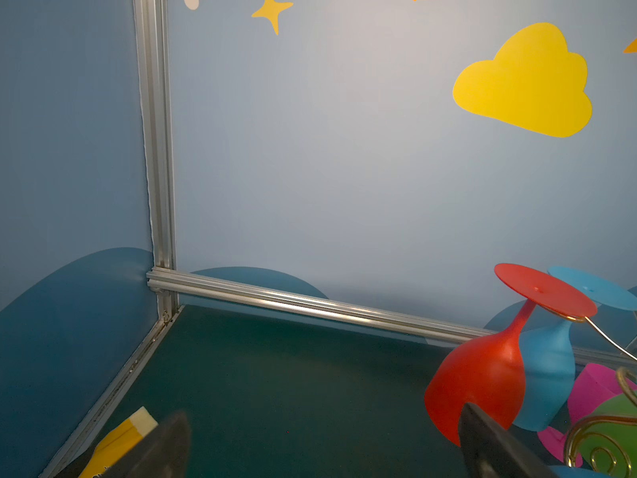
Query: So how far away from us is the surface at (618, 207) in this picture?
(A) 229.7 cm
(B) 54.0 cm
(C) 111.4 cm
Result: B
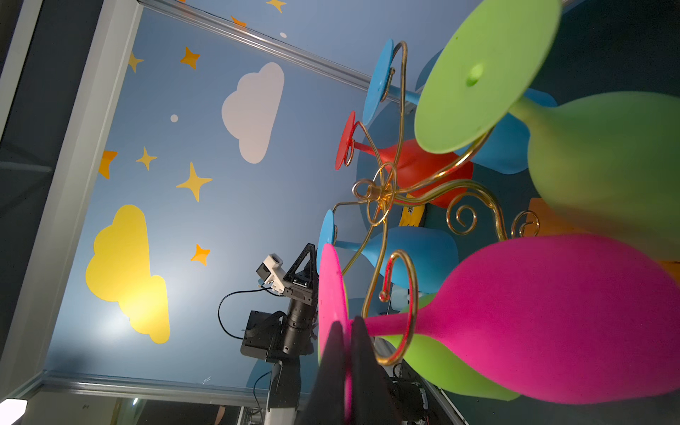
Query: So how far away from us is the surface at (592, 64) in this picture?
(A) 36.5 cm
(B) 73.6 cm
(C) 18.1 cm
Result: A
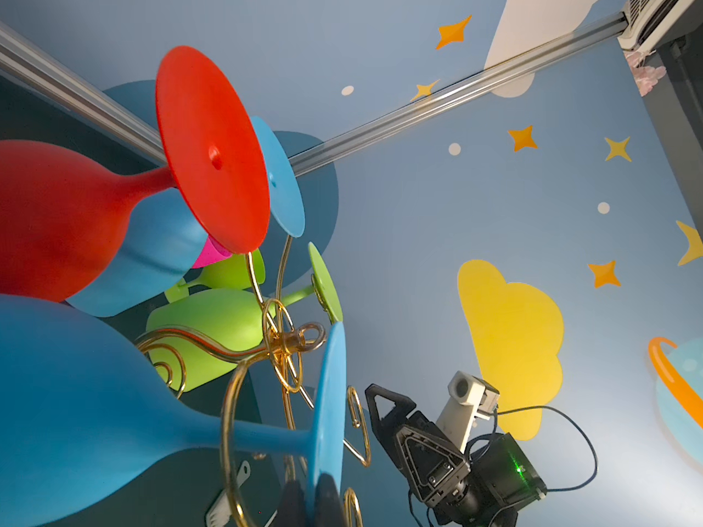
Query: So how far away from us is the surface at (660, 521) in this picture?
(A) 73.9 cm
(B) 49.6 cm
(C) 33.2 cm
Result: A
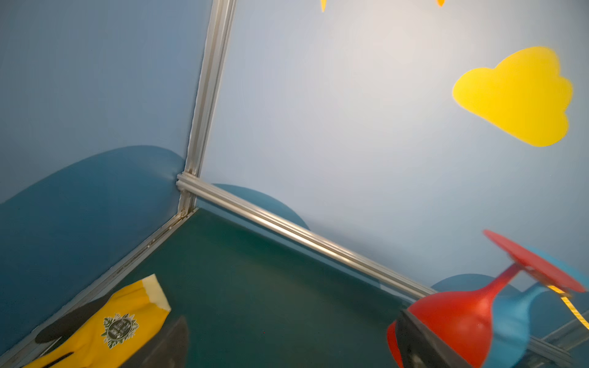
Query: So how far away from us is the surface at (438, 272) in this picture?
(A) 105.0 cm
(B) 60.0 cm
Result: B
